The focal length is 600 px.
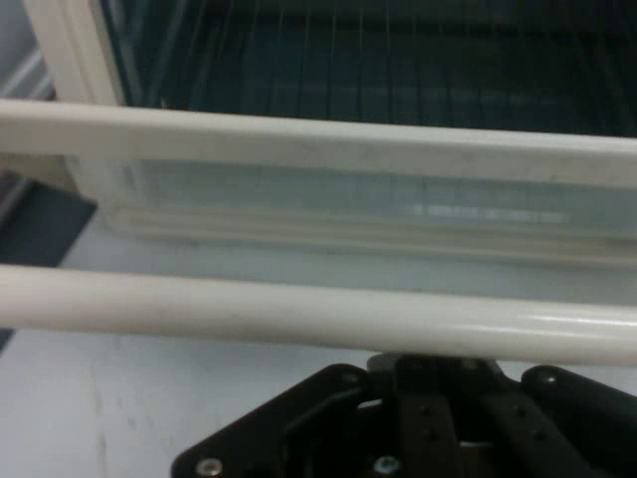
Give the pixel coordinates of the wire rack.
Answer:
(398, 81)

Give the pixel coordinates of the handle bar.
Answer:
[318,317]

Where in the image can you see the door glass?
[338, 194]

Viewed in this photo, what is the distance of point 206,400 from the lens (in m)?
0.356

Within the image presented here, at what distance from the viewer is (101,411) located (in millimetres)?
362

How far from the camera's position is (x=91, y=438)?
0.353 m

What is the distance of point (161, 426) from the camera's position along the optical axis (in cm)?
35.2

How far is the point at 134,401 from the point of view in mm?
363

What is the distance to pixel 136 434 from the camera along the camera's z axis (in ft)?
1.153

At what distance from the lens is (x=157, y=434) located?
0.350 meters
